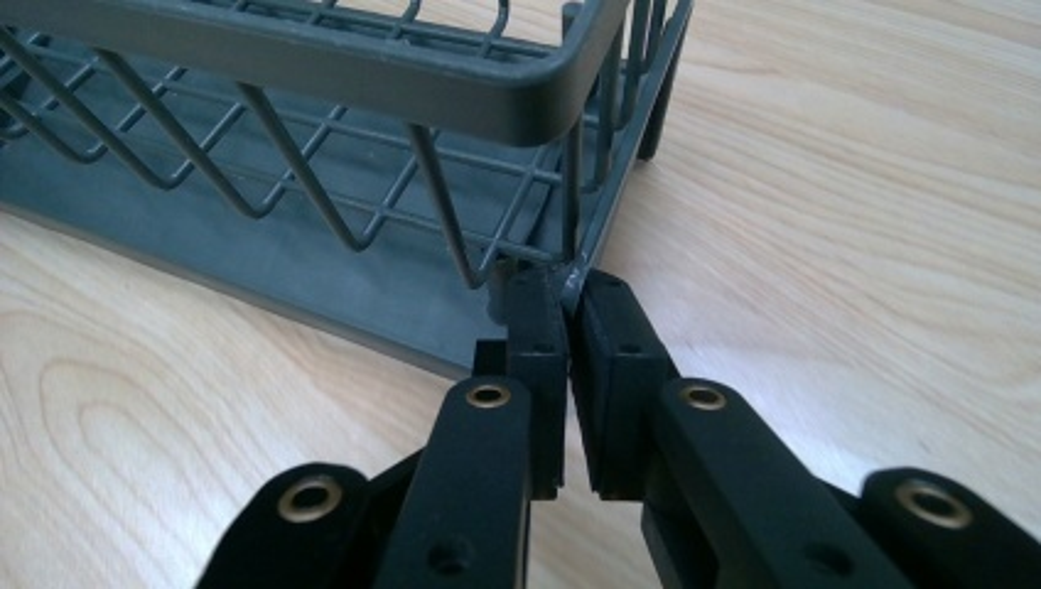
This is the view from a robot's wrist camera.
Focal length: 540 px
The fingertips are 3.6cm off the table.
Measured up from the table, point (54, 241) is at 0.0cm.
